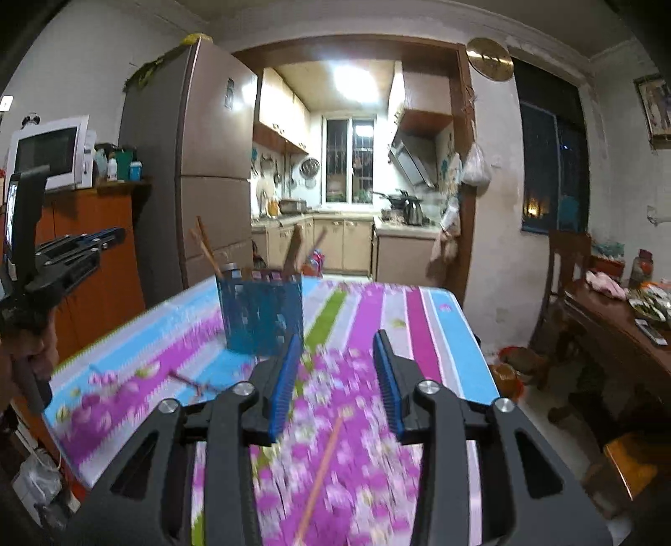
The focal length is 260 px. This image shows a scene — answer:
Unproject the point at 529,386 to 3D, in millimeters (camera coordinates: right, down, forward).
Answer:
(1174, 660, 1137)

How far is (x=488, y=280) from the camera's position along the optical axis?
1.415 m

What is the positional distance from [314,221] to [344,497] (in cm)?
316.5

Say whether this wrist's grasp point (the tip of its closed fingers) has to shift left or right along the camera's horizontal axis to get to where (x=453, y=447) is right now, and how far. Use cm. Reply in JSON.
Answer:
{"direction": "right", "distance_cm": 2.9}

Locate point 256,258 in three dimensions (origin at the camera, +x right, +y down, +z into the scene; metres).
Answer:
(-0.604, -0.148, 1.866)

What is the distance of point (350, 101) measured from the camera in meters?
2.730

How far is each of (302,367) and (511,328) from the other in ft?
5.582

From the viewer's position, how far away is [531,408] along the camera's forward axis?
38.19 inches

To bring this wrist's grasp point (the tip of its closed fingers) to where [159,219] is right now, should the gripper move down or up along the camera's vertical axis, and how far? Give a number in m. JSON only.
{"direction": "up", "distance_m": 0.289}

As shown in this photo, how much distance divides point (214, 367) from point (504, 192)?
1638mm

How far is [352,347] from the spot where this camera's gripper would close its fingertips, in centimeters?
33.3

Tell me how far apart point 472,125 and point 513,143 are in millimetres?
300

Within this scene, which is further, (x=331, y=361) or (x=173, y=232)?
(x=173, y=232)

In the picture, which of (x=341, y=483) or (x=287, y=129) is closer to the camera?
(x=341, y=483)

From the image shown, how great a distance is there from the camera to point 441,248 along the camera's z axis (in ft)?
5.017

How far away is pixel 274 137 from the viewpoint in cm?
230.5

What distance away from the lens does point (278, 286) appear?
0.364 meters

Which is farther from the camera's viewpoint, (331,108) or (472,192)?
(331,108)

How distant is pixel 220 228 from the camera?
1.136m

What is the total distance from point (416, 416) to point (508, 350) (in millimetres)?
1772

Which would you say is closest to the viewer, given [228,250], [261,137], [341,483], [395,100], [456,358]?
[341,483]

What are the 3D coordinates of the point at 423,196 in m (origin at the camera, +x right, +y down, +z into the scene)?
(0.928, -0.879, 2.575)

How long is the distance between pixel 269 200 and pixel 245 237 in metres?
1.801

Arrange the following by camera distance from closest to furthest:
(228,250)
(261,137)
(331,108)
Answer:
(228,250) → (261,137) → (331,108)

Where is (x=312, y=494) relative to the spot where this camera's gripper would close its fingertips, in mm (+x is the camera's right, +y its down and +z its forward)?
(-26, 174, 54)

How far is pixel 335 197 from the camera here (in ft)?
11.775

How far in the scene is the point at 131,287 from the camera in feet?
2.801
